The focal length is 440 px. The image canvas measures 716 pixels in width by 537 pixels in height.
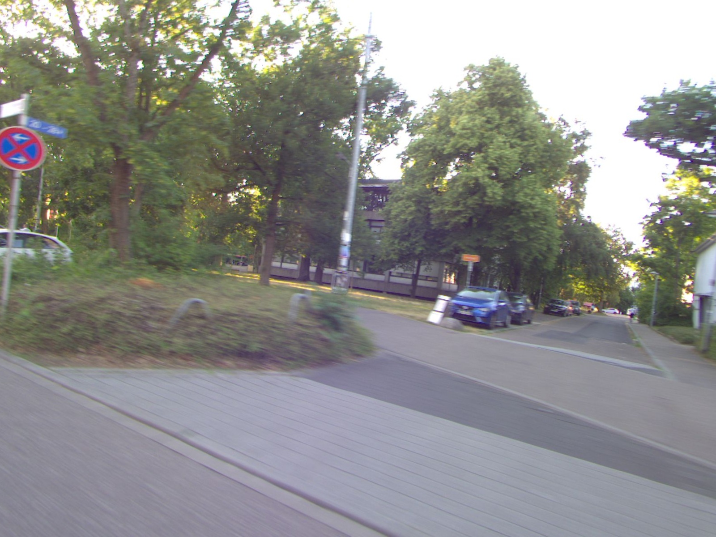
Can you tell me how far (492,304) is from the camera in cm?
1587

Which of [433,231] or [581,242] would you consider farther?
[581,242]

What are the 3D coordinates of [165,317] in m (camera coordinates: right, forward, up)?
(-2.79, 6.37, -0.69)

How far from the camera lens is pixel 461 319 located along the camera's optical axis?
15.7m

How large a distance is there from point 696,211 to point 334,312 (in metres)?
40.4

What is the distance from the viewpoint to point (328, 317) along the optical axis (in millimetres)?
7117

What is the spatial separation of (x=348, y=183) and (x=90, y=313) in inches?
579

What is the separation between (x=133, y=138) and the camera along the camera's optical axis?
1158 cm

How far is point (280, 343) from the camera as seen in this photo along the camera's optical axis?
6273mm

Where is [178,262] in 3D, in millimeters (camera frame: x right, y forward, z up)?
(-4538, 11140, 146)

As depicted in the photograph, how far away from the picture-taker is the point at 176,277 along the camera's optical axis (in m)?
10.9

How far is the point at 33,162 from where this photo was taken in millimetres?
6371

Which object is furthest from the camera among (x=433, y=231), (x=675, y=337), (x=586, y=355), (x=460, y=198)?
(x=433, y=231)

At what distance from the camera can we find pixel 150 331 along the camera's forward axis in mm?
6030

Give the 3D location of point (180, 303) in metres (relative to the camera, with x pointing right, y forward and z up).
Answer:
(-2.74, 6.79, -0.52)

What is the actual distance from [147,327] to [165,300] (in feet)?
3.64

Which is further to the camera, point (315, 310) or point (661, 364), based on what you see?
point (661, 364)

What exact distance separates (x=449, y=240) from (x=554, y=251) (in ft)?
22.1

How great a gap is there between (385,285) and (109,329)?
42286 millimetres

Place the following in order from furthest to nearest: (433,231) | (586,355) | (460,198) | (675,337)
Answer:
(433,231)
(460,198)
(675,337)
(586,355)

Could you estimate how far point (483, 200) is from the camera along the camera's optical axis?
2572cm

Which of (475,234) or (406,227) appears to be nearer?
(475,234)

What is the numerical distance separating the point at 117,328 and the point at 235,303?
1.76 metres
